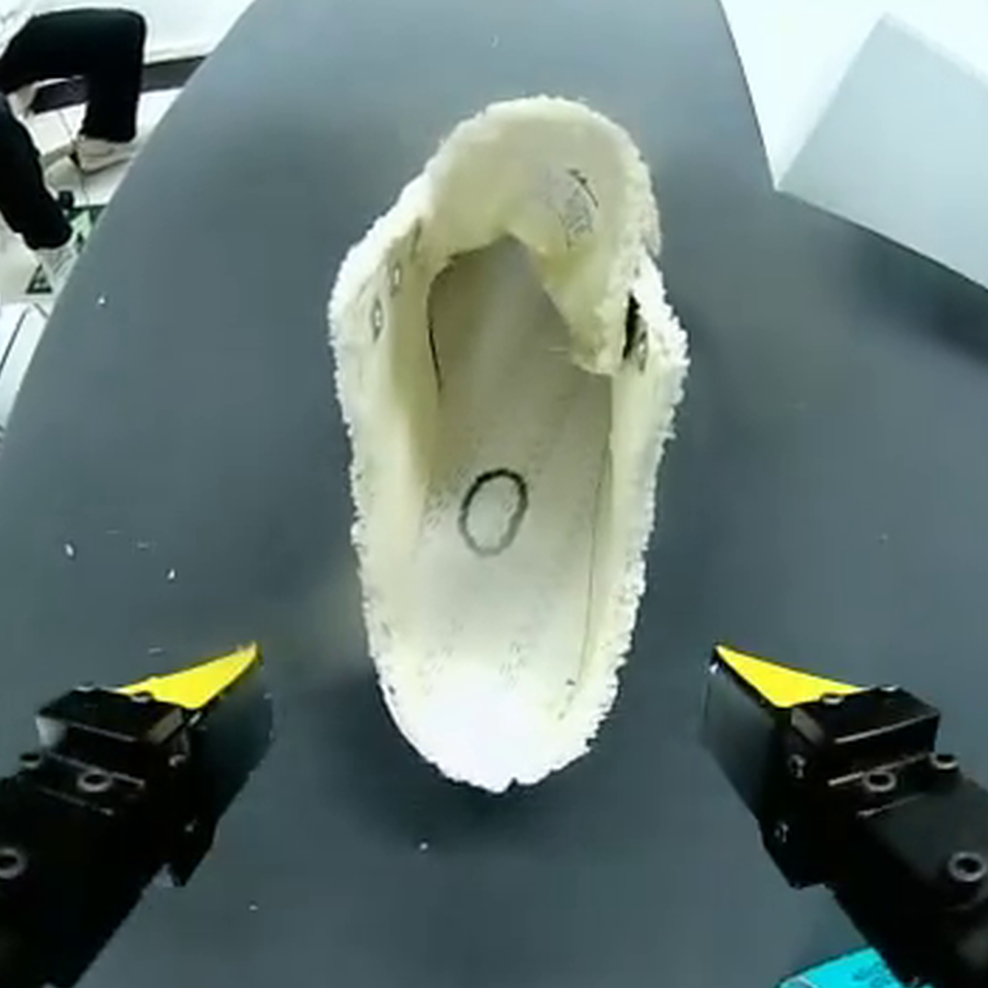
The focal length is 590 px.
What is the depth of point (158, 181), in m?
0.27
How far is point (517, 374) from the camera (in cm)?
23.0
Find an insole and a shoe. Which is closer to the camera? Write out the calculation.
Insole: pixel (492, 630), depth ≈ 19.2 cm
Shoe: pixel (509, 346), depth ≈ 23.5 cm
Depths: 19.2 < 23.5
Answer: insole
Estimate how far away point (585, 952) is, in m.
0.16
